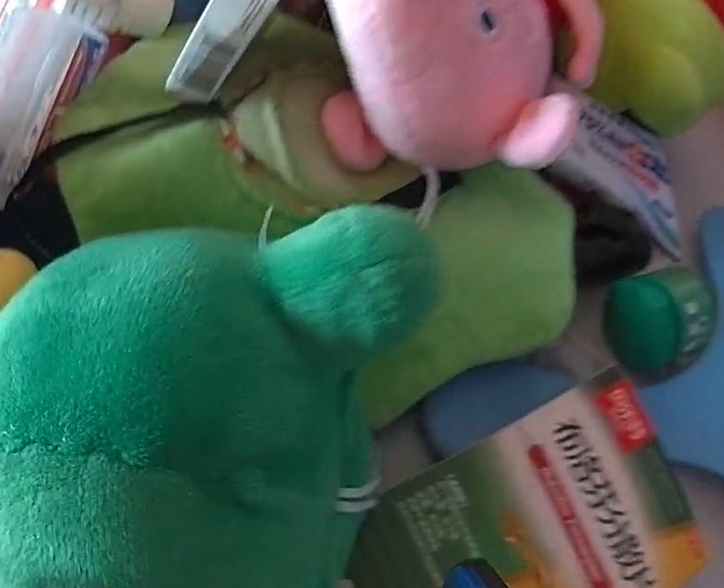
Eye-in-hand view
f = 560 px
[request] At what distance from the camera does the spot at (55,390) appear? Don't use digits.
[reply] nine centimetres
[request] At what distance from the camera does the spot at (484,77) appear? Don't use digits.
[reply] seventeen centimetres
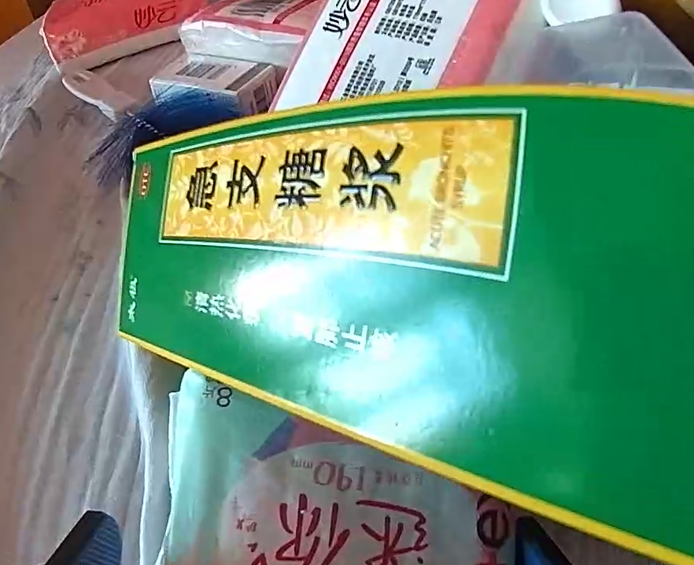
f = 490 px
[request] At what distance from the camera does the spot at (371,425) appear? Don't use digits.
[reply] seven centimetres
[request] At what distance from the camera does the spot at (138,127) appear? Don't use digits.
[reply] twenty-two centimetres
